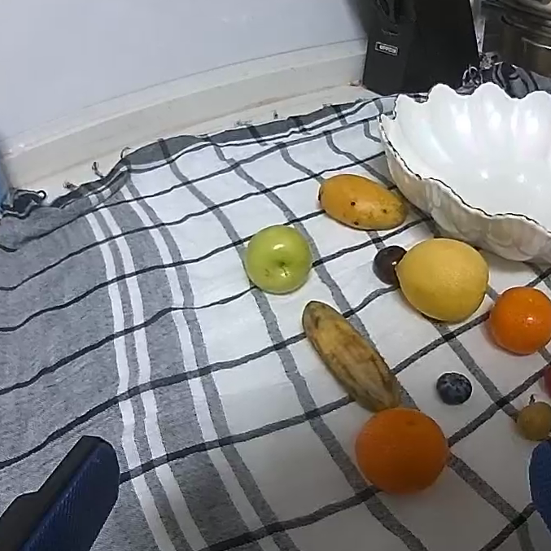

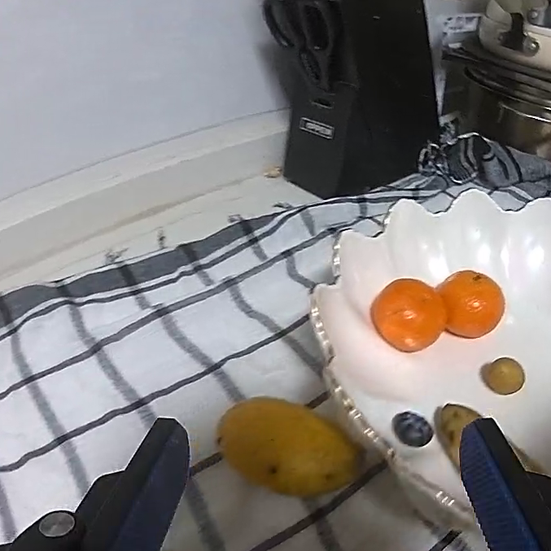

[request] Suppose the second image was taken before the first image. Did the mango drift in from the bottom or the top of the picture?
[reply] The bottom.
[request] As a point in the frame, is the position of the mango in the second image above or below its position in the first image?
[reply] Below.
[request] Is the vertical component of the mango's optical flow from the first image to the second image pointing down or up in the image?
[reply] Down.
